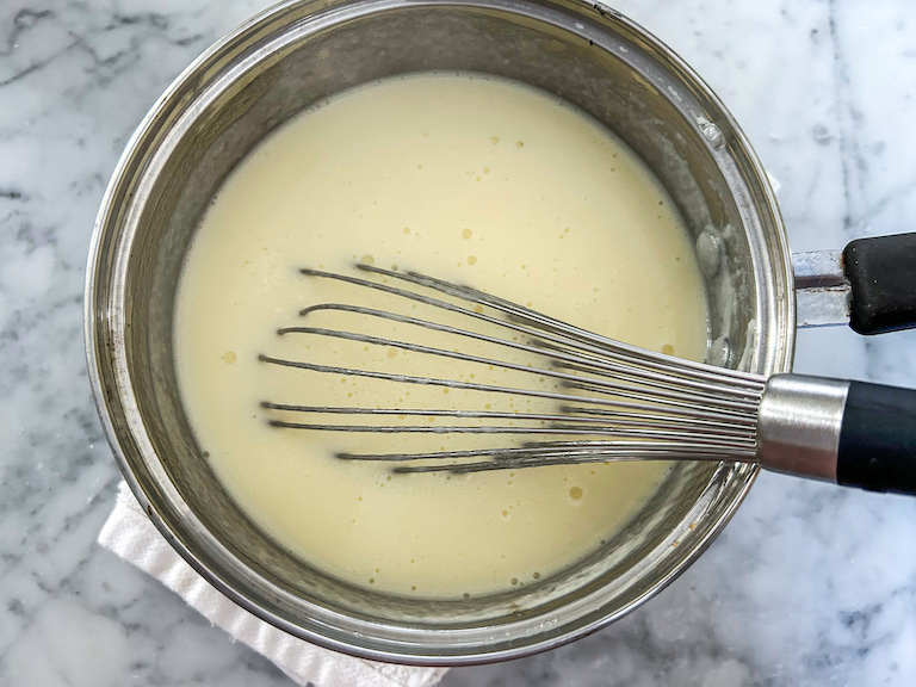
the whisk wire at pixel 577,361 ↔ the pale yellow custard at pixel 444,224 distance ... 0.086 m
dist the surface at 617,282 to the surface at 494,567 ... 0.102 m
the whisk wire at pixel 577,361 range from camera ... 0.357 m
the surface at 816,146 ↔ the surface at 118,33 distance ... 0.247 m
